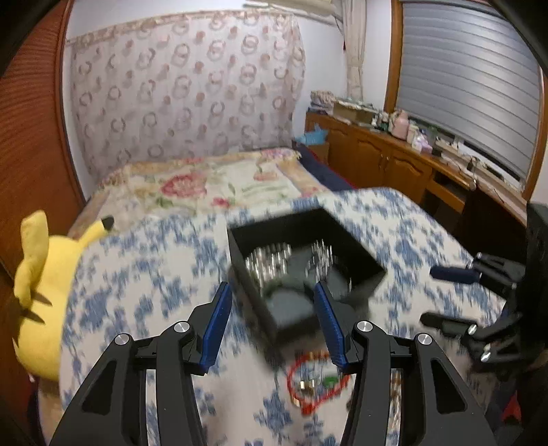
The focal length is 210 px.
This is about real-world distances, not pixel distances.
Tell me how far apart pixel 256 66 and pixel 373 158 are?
1357 millimetres

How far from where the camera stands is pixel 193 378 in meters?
0.15

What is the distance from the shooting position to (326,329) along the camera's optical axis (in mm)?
87

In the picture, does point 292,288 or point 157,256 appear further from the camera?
point 157,256

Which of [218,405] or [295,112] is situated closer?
[218,405]

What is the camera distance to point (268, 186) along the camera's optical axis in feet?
3.37

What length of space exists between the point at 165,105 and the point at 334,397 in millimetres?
2090

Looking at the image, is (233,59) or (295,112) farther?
(295,112)

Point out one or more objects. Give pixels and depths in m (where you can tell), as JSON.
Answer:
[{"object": "flowered bed", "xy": [212, 182], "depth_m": 1.038}, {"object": "yellow plush toy", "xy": [38, 295]}]

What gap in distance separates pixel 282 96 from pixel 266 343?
2.18 m

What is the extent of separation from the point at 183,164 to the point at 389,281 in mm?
1305

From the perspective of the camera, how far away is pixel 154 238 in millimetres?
285

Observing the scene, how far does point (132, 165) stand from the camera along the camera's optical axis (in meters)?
1.08

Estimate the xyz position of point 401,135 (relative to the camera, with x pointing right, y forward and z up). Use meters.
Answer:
(1.016, 1.317, 0.774)

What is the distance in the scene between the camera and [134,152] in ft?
5.11

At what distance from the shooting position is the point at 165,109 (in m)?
1.47

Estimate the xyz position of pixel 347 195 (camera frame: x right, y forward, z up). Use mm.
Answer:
(153, 414, 79)

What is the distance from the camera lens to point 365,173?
5.043 feet
